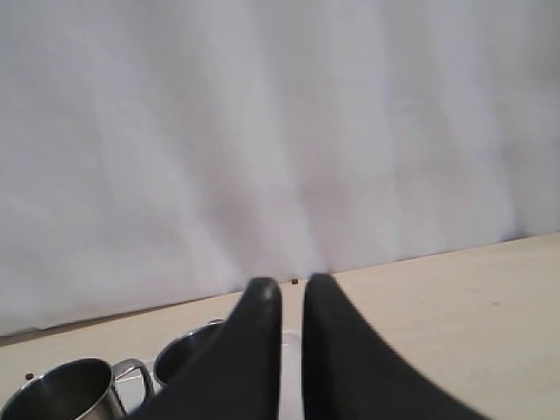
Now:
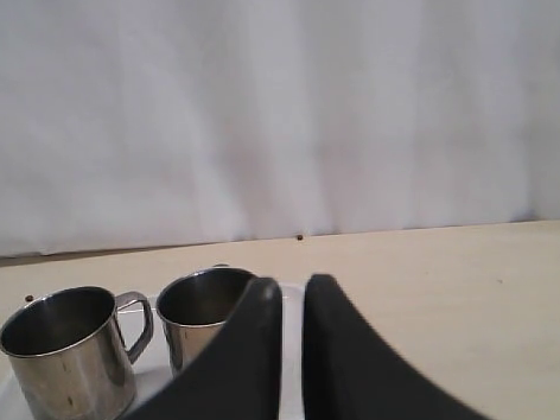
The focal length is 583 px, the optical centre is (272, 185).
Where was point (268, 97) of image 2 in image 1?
[247, 148]
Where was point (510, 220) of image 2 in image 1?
[499, 240]
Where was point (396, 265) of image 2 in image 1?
[392, 298]
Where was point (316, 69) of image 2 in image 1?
[289, 116]
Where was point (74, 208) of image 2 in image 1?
[66, 279]
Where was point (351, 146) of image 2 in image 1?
[334, 186]
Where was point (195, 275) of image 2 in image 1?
[190, 334]
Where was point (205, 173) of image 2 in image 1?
[194, 229]
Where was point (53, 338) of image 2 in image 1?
[54, 416]
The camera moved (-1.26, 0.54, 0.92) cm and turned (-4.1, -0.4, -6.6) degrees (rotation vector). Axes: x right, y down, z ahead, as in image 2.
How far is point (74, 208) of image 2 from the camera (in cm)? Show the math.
In image 1: (66, 279)
Lens distortion: small
Without the rotation = (66, 279) rotated by (4.1, 0.4, 6.6) degrees = (65, 213)
Disparity in x = 65 - 74 = -9 px, too small to triangulate
Estimated depth ~ 72.1 cm
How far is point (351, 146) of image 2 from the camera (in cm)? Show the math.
In image 1: (334, 186)
Lens distortion: small
Without the rotation = (334, 186) rotated by (4.1, 0.4, 6.6) degrees = (340, 152)
Disparity in x = 340 - 351 = -11 px
Pixels from centre = 340 - 272 = 68 px
Depth = (focal length * move right - pixels from centre * move ahead) / disparity = (583 * (-1.26) - 68 * 0.92) / (-11) = (-734.58 - 62.56) / (-11) = -797.14 / (-11) = 72.5 cm
